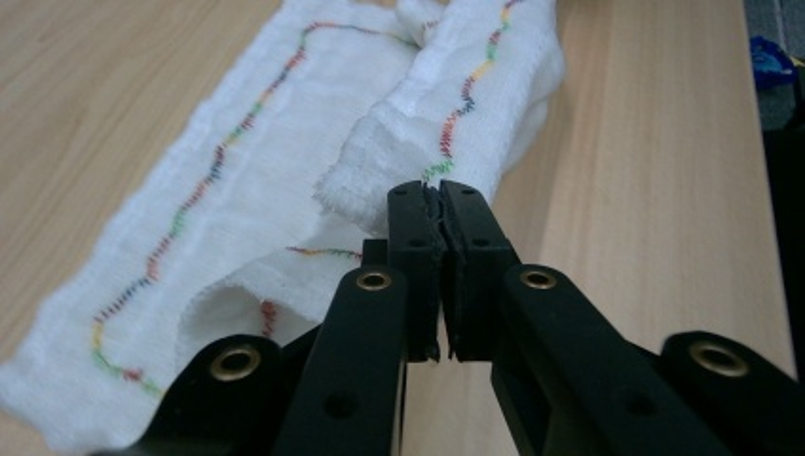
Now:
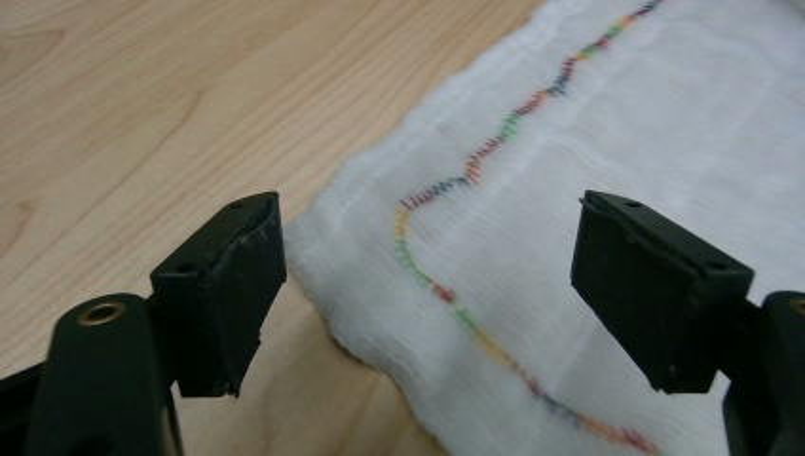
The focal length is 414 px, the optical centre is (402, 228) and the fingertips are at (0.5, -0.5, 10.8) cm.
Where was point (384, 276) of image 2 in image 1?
[84, 382]
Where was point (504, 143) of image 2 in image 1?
[174, 237]
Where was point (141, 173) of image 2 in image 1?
out of view
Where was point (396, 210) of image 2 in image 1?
[91, 326]
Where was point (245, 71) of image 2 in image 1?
out of view
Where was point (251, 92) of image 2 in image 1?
out of view
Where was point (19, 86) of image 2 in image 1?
out of view
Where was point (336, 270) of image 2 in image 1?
[41, 396]
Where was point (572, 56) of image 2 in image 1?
[221, 144]
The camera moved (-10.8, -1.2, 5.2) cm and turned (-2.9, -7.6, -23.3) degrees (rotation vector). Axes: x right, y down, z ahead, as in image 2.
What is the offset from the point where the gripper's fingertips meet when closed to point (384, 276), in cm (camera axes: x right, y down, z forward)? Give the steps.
In image 1: (84, 382)
Lens distortion: small
With the camera's turn undone = (84, 382) rotated by (2.9, 7.6, 23.3) degrees = (139, 233)
Shift in x = 139 - 384 = -245 px
Pixels from centre = 139 - 402 = -263 px
Depth = (focal length × move right - pixels from centre × move ahead) / shift = (414 × (-10.8) - (-263) × 5.2) / (-245) = (-4471.2 - (-1367.6)) / (-245) = -3103.6 / (-245) = 12.7 cm
Right of the camera = (x - centre x) × depth / focal length = (384 - 402) × 12.7 / 414 = -0.6 cm
Down from the camera = (y - centre y) × depth / focal length = (276 - 228) × 12.7 / 414 = 1.5 cm
From the fingertips = (right, down, depth) - fingertips = (-0.6, 1.5, 12.7) - (0.5, -0.5, 10.8) = (-1.1, 2.0, 1.9) cm
Between the fingers? no
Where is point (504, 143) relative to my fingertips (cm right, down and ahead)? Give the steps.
In image 1: (174, 237)
Lens distortion: small
With the camera's turn undone = (174, 237) rotated by (2.9, 7.6, 23.3) degrees = (257, 141)
Shift in x = 257 - 504 = -247 px
Pixels from centre = 257 - 402 = -145 px
Depth = (focal length × move right - pixels from centre × move ahead) / shift = (414 × (-10.8) - (-145) × 5.2) / (-247) = (-4471.2 - (-754)) / (-247) = -3717.2 / (-247) = 15.0 cm
Right of the camera = (x - centre x) × depth / focal length = (504 - 402) × 15.0 / 414 = 3.7 cm
Down from the camera = (y - centre y) × depth / focal length = (143 - 228) × 15.0 / 414 = -3.1 cm
From the fingertips = (right, down, depth) - fingertips = (3.7, -3.1, 15.0) - (0.5, -0.5, 10.8) = (3.2, -2.6, 4.2) cm
Between the fingers? no
